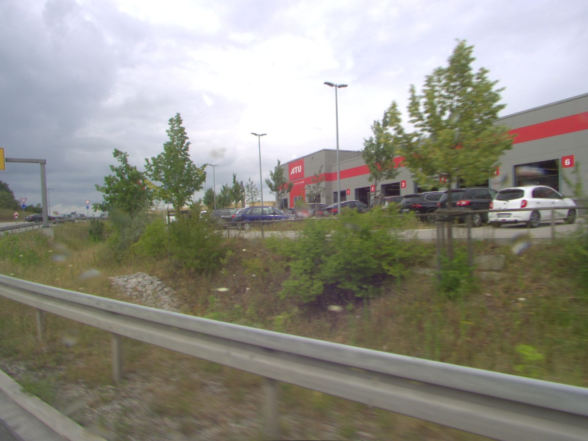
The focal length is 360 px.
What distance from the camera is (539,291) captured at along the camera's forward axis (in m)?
7.42

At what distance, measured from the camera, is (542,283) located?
7.56 m

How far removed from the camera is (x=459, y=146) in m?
8.01

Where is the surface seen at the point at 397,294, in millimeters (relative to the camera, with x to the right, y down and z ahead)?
(2515, 1737, 8660)

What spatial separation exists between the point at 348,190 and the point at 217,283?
34224 millimetres

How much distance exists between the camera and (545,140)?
23413 mm

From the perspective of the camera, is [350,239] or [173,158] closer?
[350,239]

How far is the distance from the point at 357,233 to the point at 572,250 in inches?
175

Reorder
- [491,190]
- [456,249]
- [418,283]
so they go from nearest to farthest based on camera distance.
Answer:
[456,249] → [418,283] → [491,190]

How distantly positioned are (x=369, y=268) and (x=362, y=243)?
788mm

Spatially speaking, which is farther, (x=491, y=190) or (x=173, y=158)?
(x=491, y=190)

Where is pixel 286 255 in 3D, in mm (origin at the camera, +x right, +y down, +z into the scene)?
(-230, 1048, 11030)

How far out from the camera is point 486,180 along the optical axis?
657cm

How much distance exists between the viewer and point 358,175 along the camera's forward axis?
141 ft

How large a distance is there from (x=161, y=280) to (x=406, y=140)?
29.3ft

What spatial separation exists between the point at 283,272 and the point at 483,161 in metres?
6.15

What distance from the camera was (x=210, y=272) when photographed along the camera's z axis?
1275 centimetres

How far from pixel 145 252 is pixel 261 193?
716 inches

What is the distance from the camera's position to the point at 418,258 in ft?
31.0

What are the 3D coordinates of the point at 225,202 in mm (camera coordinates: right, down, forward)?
(-8806, -2168, 46834)

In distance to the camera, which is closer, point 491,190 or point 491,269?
point 491,269

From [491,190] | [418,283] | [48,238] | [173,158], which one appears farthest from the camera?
[48,238]

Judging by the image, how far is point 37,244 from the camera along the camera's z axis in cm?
2977
